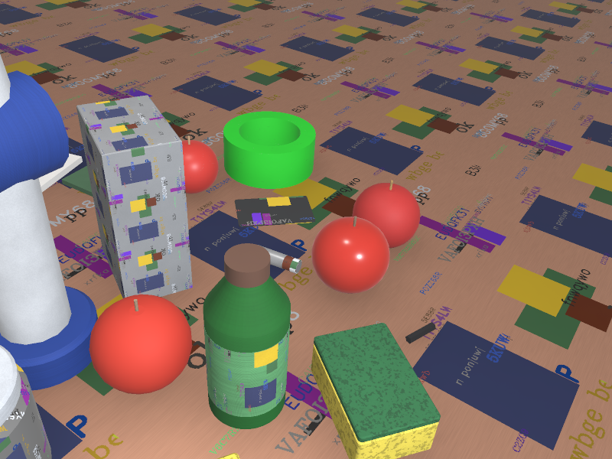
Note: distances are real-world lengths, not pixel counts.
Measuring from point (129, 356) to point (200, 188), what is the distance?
28.8 cm

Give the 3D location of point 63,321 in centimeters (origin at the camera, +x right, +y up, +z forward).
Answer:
(-19.0, -7.2, 46.2)

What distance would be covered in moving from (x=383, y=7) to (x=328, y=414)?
3.740 ft

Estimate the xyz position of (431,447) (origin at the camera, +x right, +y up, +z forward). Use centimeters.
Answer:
(9.4, -16.2, 43.9)

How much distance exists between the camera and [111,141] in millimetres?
461

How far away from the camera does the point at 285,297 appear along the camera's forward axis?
40.9 centimetres

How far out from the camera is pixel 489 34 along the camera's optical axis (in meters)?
1.25

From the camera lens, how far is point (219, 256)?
0.60 meters

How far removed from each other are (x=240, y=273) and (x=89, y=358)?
18.6cm

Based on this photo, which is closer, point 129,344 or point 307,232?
point 129,344

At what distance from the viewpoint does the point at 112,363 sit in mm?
422

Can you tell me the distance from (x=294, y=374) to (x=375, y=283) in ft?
0.39

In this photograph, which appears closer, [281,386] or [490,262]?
[281,386]

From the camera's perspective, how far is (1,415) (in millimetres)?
338

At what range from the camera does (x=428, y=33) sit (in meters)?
1.24

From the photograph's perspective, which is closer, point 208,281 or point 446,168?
point 208,281

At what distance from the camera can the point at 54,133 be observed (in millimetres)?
380

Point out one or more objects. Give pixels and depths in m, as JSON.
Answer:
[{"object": "card", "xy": [273, 211], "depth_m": 0.673}, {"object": "box", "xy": [138, 194], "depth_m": 0.478}, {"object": "bottle", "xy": [246, 340], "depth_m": 0.386}]
